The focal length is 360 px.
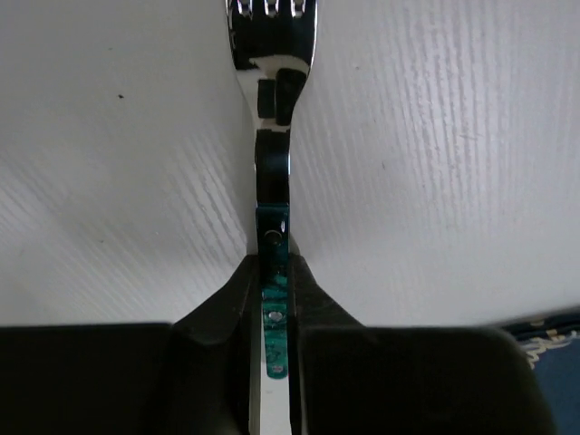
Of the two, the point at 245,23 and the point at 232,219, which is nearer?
the point at 245,23

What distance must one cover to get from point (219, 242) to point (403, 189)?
0.074 m

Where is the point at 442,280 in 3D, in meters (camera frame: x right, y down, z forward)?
(0.067, 0.026, 0.158)

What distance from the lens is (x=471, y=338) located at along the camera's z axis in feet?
0.108

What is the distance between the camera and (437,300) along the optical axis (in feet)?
0.543

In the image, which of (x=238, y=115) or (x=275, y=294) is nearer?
(x=238, y=115)

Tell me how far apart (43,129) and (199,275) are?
0.079 metres

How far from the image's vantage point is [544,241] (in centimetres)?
14.4

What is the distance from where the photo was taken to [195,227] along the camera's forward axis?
139 mm

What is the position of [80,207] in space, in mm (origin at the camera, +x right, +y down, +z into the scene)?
(-81, -6, 134)

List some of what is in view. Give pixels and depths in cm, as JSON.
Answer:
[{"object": "teal-handled fork", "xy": [272, 172], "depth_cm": 11.8}]

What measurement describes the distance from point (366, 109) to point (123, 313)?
0.475 feet

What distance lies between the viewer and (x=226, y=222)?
0.138 meters

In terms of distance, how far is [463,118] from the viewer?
113mm

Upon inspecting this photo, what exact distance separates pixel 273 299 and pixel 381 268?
4.9 centimetres

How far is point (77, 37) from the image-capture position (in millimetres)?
99

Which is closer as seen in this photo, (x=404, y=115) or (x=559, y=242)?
(x=404, y=115)

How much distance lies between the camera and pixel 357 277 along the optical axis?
15.6cm
